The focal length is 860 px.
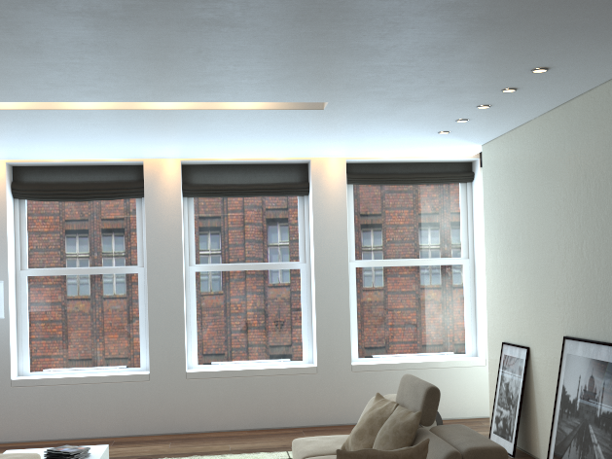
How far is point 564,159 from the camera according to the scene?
6.85 metres

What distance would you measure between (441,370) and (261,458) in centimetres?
278

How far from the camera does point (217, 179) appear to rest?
390 inches

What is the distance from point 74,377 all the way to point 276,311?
2.34 m

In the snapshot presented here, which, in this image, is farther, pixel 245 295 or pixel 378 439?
pixel 245 295

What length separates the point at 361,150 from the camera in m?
9.11

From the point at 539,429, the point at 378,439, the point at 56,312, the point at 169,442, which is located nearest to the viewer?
the point at 378,439

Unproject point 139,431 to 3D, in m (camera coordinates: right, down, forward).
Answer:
(-1.81, 2.20, 9.37)

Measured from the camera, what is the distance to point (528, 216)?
7.65m

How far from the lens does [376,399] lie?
248 inches

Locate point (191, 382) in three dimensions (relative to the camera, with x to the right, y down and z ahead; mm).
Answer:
(-1261, 1686, 9464)

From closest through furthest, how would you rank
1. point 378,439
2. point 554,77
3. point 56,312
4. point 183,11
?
1. point 183,11
2. point 378,439
3. point 554,77
4. point 56,312

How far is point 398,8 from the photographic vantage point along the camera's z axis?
4.37 meters

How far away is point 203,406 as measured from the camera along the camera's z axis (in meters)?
9.46

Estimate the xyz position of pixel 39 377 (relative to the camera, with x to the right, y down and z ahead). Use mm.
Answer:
(-2875, 1605, 9360)

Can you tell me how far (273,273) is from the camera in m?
9.96

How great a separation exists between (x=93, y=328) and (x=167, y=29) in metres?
5.74

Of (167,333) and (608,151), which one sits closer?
(608,151)

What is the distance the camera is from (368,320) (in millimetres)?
10050

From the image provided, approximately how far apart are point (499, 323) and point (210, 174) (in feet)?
12.1

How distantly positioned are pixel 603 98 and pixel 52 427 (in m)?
6.53

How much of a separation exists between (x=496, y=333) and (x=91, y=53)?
16.7ft

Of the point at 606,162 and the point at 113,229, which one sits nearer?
the point at 606,162
